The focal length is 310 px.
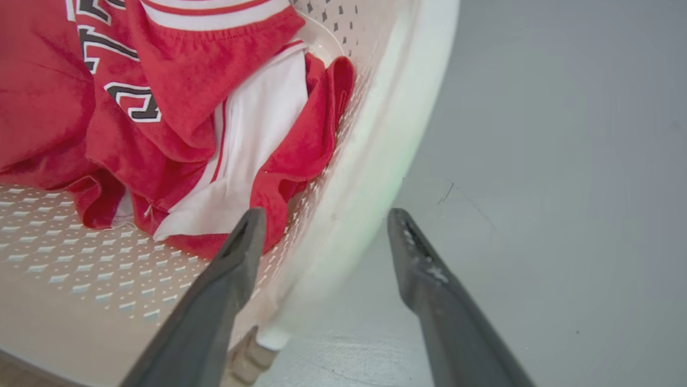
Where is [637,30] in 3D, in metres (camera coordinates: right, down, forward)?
(0.241, -0.133, 0.261)

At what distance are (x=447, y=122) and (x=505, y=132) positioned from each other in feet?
0.15

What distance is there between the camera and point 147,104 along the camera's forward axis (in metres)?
0.18

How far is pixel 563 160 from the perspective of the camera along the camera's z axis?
10.19 inches

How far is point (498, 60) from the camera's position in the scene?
25.8 centimetres

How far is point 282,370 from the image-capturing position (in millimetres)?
240

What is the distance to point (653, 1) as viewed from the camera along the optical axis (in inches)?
10.30

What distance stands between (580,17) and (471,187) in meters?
0.17

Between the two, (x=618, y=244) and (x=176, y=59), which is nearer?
(x=176, y=59)

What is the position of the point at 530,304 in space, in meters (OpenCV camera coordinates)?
(0.146, 0.087, 0.249)

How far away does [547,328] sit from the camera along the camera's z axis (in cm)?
24.7

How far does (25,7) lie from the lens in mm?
182

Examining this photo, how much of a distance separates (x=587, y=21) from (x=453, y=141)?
0.15 m

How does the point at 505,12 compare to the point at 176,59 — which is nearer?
the point at 176,59

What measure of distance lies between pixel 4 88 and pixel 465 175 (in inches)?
12.86

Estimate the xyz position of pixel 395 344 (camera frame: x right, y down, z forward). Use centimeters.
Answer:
(4.0, 11.8, 24.2)

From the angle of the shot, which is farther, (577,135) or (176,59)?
(577,135)

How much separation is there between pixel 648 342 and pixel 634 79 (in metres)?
0.21

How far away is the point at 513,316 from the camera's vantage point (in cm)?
24.5

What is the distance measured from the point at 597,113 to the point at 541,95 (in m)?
0.05

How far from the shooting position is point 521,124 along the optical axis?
258 mm
